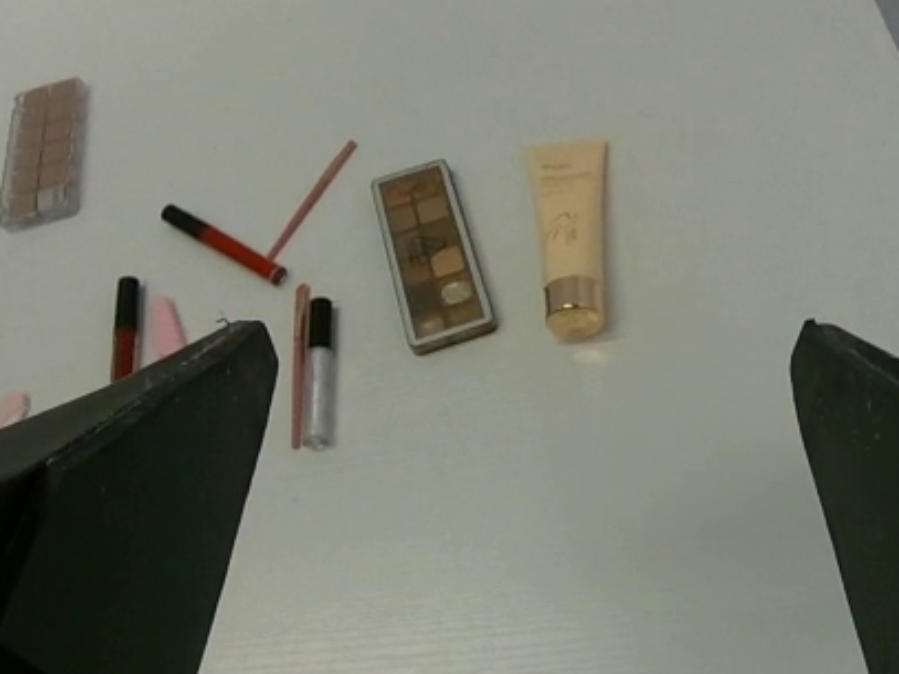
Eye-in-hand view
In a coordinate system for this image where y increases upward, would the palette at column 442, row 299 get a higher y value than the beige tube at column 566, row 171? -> no
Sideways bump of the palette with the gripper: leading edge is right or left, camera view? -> left
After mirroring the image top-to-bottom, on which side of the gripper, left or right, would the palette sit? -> left
